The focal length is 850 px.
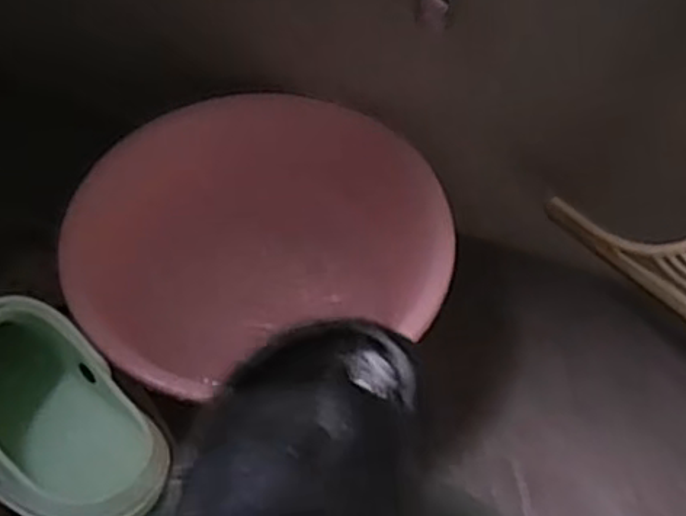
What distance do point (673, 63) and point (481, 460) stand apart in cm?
33.8

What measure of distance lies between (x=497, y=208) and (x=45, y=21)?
47.5 centimetres

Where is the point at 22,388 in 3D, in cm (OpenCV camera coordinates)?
(-21.7, 8.8, 58.4)

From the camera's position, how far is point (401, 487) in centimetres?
38.0

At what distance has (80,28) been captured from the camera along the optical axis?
2.771 ft

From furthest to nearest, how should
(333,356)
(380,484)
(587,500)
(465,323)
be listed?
(465,323)
(587,500)
(333,356)
(380,484)

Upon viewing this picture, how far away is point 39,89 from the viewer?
33.99 inches

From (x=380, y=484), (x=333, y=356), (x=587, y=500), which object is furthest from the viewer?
(x=587, y=500)

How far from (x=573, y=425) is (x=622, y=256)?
15.7 centimetres

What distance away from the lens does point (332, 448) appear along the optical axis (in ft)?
1.23

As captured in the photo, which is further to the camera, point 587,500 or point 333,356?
point 587,500

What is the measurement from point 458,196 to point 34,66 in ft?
1.45

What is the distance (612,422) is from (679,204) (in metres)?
0.20

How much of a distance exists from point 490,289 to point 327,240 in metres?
0.16

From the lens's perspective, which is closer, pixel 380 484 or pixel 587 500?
pixel 380 484

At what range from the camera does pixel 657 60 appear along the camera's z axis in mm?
599

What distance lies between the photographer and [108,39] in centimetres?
85.3

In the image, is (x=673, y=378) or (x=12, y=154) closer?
(x=673, y=378)

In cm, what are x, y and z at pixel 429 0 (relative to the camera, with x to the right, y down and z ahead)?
(6.1, -18.2, 59.7)

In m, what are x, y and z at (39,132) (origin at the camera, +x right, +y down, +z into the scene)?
(-0.313, -0.130, 0.881)

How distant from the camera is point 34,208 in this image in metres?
0.90

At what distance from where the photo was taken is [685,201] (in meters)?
0.65

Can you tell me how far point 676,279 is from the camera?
0.63 metres
